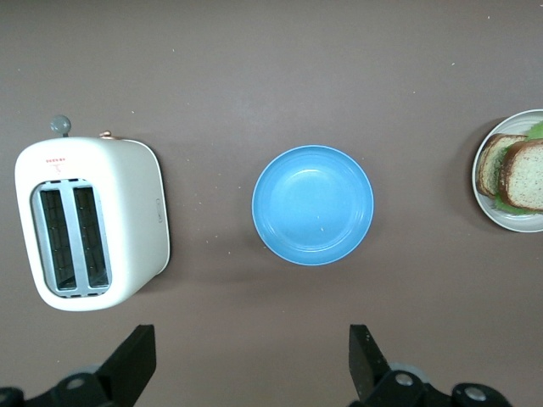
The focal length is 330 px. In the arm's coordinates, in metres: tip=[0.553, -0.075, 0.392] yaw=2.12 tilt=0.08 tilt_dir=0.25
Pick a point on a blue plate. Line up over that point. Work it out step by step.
Blue plate: pixel (311, 195)
Where the gripper would land: (273, 206)
Offset right in the image: about 0.064 m
Offset up in the image: about 0.017 m
Image right, in the arm's axes = (cos(yaw), sin(yaw)) = (cos(2.12), sin(2.12)) = (-0.522, 0.853)
Image up, in the arm's axes = (-sin(yaw), cos(yaw)) = (-0.853, -0.522)
Move = offset right * image right + offset up * image up = 0.064 * (-0.522, 0.853) + 0.017 * (-0.853, -0.522) = (-0.048, 0.046) m
Goal = tip + move = (0.553, -0.075) + (-0.048, 0.046) = (0.505, -0.029) m
Length of the move = sqrt((-0.048)^2 + 0.046^2) = 0.066 m
Lined up before moving (within 0.02 m)? 0.066 >= 0.02, so no
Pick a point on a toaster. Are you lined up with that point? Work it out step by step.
Toaster: pixel (91, 203)
Where the gripper would land: (273, 206)
Offset right in the image: about -0.243 m
Offset up in the image: about 0.026 m
Image right, in the arm's axes = (cos(yaw), sin(yaw)) = (cos(2.12), sin(2.12)) = (-0.522, 0.853)
Image up, in the arm's axes = (-sin(yaw), cos(yaw)) = (-0.853, -0.522)
Move = offset right * image right + offset up * image up = -0.243 * (-0.522, 0.853) + 0.026 * (-0.853, -0.522) = (0.105, -0.221) m
Goal = tip + move = (0.553, -0.075) + (0.105, -0.221) = (0.658, -0.296) m
Length of the move = sqrt(0.105^2 + (-0.221)^2) = 0.245 m
Lined up (within 0.02 m)? 0.245 >= 0.02, so no
